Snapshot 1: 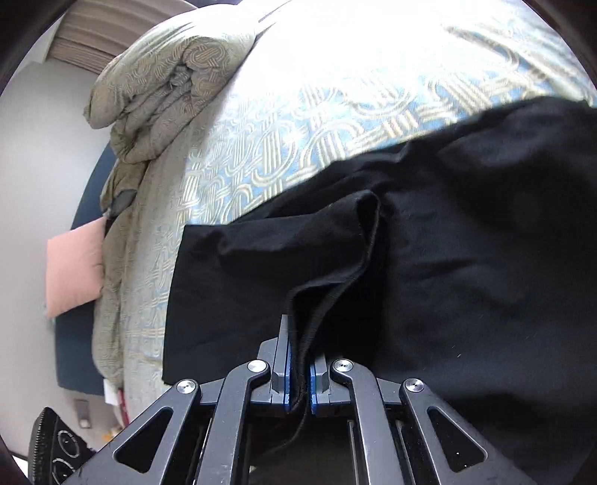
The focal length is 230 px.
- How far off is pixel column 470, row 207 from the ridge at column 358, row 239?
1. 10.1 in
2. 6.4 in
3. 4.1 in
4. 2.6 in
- 4. 2.6 in
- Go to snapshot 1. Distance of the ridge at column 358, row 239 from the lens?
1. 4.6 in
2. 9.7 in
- 1. 4.6 in
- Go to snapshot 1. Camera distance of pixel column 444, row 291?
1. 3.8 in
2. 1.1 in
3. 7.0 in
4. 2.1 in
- 1. 3.8 in
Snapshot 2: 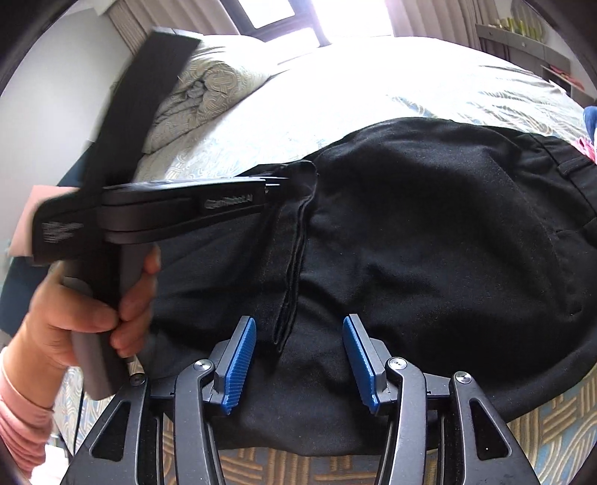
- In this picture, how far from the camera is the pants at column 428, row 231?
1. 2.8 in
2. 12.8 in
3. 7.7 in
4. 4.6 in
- 4. 4.6 in
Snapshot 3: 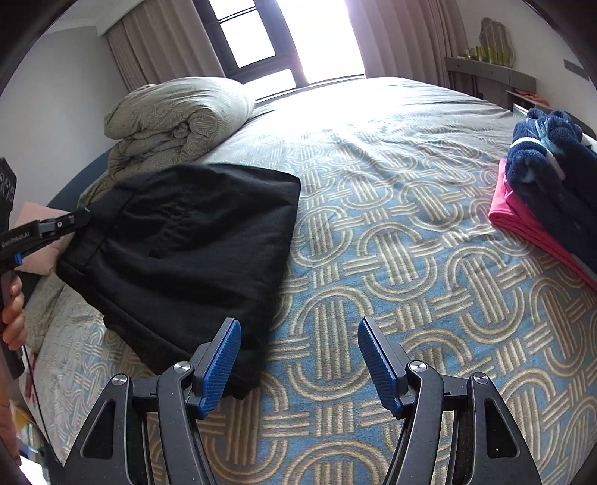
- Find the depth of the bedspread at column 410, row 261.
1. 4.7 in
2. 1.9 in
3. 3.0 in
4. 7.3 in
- 4. 7.3 in
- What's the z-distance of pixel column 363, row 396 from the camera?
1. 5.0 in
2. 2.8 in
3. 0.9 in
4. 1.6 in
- 1. 5.0 in
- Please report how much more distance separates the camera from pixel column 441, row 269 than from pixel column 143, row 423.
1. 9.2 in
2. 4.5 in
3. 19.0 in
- 2. 4.5 in
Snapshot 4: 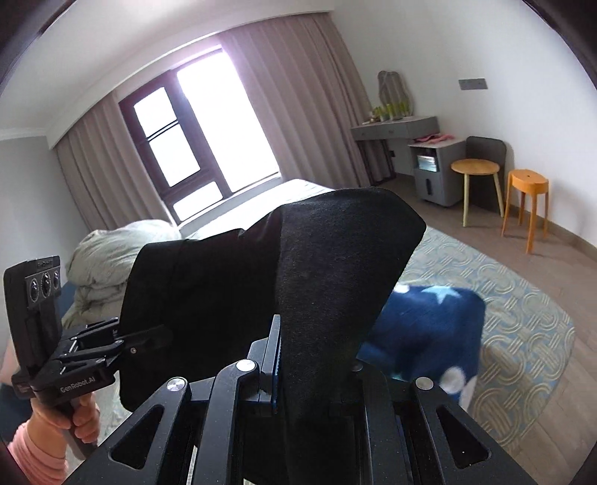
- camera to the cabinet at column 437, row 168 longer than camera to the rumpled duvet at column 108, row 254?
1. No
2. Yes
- 2. Yes
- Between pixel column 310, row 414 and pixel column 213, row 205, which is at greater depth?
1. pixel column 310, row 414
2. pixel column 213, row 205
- 2. pixel column 213, row 205
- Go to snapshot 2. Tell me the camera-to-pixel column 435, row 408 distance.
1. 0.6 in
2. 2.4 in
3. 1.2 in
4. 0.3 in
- 2. 2.4 in
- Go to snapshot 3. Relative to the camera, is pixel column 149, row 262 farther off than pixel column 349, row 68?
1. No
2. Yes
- 1. No
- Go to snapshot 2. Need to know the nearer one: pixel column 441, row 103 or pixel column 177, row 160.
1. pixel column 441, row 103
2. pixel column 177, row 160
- 1. pixel column 441, row 103
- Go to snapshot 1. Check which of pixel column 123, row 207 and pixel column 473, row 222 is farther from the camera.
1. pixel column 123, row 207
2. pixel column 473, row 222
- 1. pixel column 123, row 207
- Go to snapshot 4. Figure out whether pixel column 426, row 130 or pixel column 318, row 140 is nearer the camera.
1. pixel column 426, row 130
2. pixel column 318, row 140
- 1. pixel column 426, row 130
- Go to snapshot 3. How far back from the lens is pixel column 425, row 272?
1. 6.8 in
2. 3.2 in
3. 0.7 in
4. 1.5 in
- 1. 6.8 in
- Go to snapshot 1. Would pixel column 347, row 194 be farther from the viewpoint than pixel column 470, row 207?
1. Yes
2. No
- 1. Yes
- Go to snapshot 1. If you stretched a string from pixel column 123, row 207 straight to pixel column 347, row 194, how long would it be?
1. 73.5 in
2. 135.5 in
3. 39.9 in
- 3. 39.9 in
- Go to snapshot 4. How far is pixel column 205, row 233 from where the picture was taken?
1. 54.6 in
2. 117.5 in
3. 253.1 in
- 1. 54.6 in
